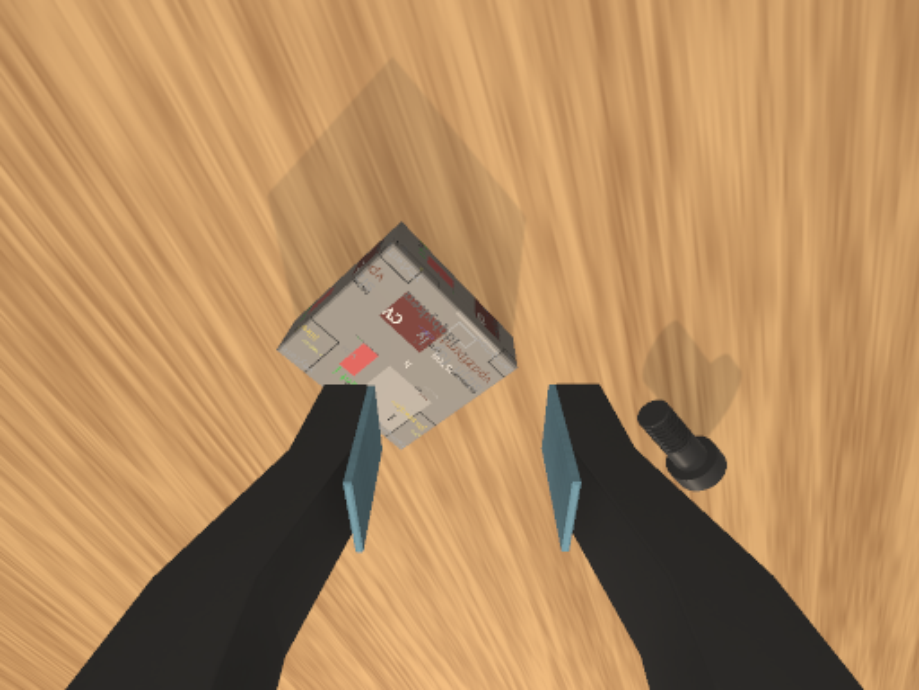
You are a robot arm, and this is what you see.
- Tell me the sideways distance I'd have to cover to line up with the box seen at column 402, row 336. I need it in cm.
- 2.2 cm to the left
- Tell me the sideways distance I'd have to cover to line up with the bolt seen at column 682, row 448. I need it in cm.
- 9.9 cm to the right
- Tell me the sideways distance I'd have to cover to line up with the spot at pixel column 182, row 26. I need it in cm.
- 9.0 cm to the left
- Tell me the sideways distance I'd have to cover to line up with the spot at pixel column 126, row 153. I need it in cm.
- 12.2 cm to the left
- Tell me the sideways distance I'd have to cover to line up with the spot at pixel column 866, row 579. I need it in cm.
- 24.2 cm to the right
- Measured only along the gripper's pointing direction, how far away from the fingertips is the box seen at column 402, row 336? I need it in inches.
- 2.9 in
